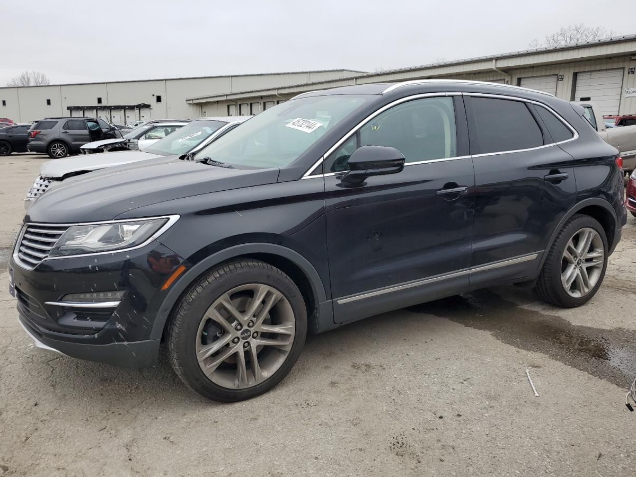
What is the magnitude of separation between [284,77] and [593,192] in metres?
54.5

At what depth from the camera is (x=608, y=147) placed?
4415 mm

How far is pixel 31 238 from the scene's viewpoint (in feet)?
9.33

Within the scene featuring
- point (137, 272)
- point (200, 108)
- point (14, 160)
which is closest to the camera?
point (137, 272)

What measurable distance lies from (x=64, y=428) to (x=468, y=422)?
209 cm

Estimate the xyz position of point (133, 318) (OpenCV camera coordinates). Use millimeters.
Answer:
(-913, 397, 2574)

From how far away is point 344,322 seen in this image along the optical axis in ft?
10.7

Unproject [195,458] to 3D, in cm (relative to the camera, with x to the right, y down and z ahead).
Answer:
(-58, 103, 246)

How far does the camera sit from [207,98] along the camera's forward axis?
51242mm

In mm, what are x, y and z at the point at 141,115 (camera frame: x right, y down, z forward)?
(-20736, -14460, 60846)

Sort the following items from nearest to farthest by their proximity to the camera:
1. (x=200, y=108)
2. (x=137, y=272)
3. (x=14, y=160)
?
(x=137, y=272)
(x=14, y=160)
(x=200, y=108)

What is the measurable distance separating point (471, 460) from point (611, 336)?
2038mm

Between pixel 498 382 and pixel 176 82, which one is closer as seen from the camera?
pixel 498 382

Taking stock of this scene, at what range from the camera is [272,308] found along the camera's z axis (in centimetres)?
301

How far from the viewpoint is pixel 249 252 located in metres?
2.78

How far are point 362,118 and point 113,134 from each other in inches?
852

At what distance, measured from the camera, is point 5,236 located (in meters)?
7.03

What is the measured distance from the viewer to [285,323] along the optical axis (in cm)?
298

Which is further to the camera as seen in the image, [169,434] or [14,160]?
[14,160]

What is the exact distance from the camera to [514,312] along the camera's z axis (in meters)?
4.32

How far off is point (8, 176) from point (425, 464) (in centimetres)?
1602

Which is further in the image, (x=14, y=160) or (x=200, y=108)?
(x=200, y=108)

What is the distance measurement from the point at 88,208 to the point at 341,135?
149cm
